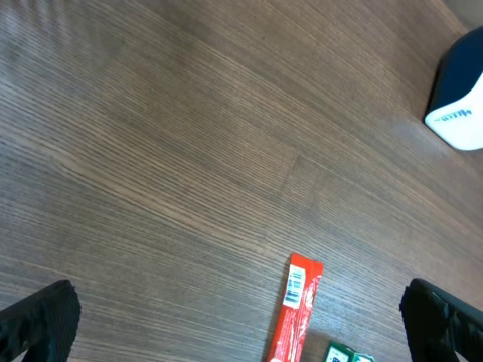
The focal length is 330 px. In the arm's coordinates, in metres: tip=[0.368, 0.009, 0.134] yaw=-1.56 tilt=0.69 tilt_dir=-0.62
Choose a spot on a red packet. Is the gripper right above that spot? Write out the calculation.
Red packet: pixel (305, 269)
Where the gripper would land: (147, 245)
Gap right in the picture ≈ 0.136 m
Gap up in the picture ≈ -0.026 m
Picture right, in the arm's axes = (cos(yaw), sin(yaw)) = (cos(-1.56), sin(-1.56)) = (0.011, -1.000)
Picture up, in the arm's axes = (-sin(yaw), cos(yaw)) = (1.000, 0.011)
Move = gap right × picture right + gap up × picture up = 0.136 × (0.011, -1.000) + (-0.026) × (1.000, 0.011) = (-0.025, -0.136) m
Goal = tip + move = (0.368, 0.009) + (-0.025, -0.136) = (0.343, -0.127) m
Length of the move = √((-0.025)² + (-0.136)²) = 0.138 m
Lined up (within 0.02 m)? 0.138 ≥ 0.02, so no
